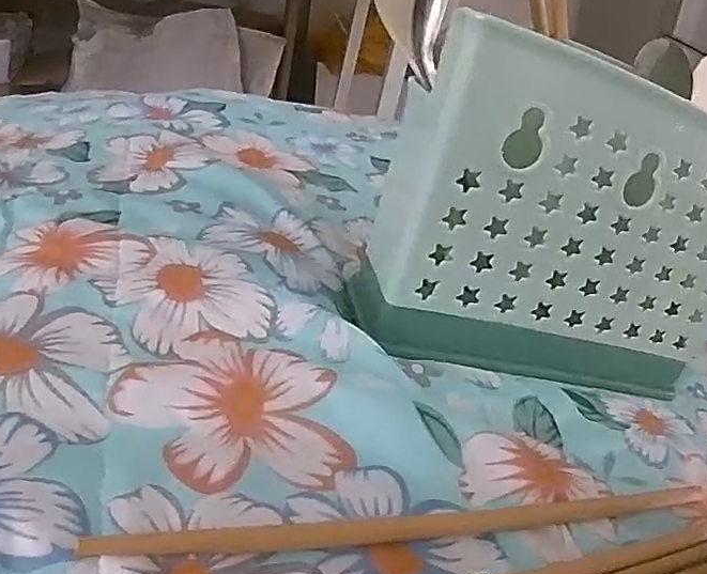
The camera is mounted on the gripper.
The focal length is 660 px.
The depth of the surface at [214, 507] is 17 centimeters.
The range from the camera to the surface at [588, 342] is 30 centimeters.
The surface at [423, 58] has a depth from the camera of 24 centimeters.
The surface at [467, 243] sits 26 centimeters from the camera.
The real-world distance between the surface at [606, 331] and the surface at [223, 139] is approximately 24 centimeters.
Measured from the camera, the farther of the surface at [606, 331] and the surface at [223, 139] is the surface at [223, 139].
